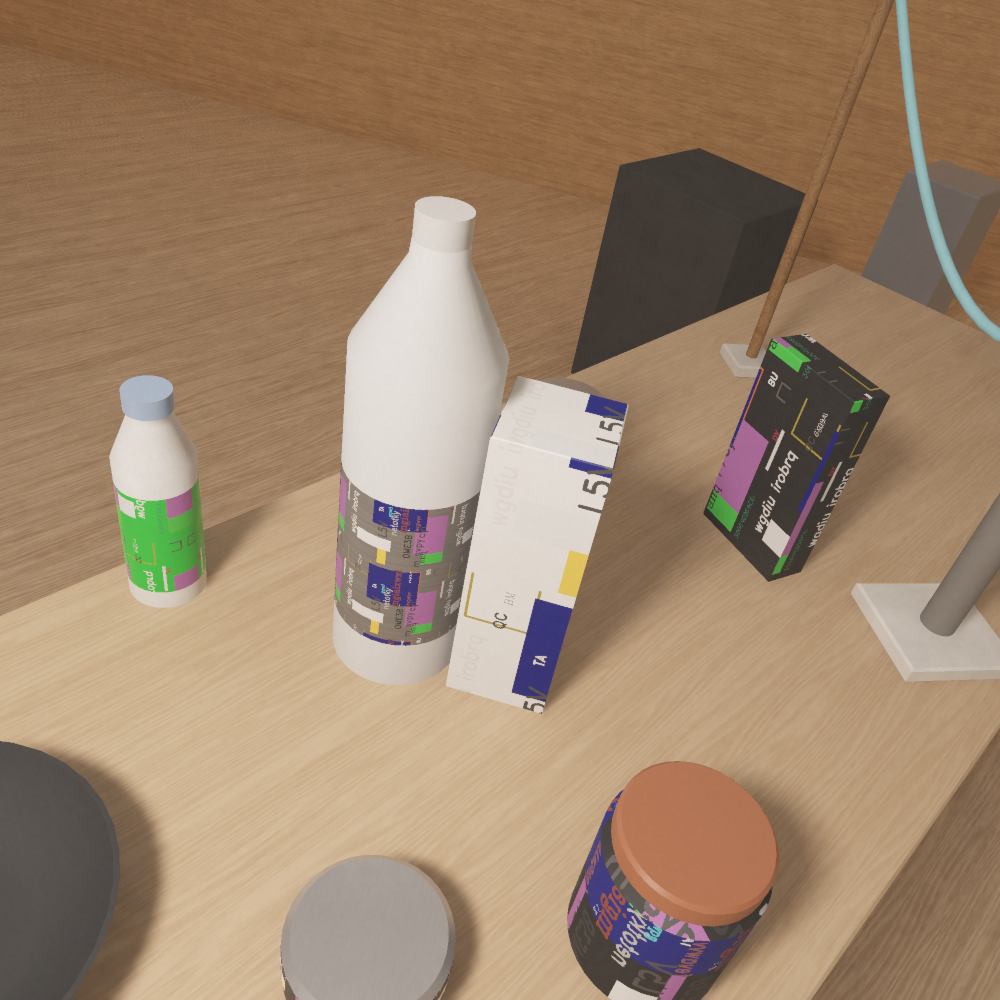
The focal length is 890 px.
> Depth estimate for the bottle seen at (415, 452), please.
47.4 cm
> Is pixel (156, 161) nearer the camera than the jar seen at (671, 884), or is it the reverse?
the jar seen at (671, 884)
> What's the depth to the box seen at (532, 538)?
50.6 cm
> How far apart, point to point, are the jar seen at (671, 884) and the box seen at (532, 538)?
19.4 cm
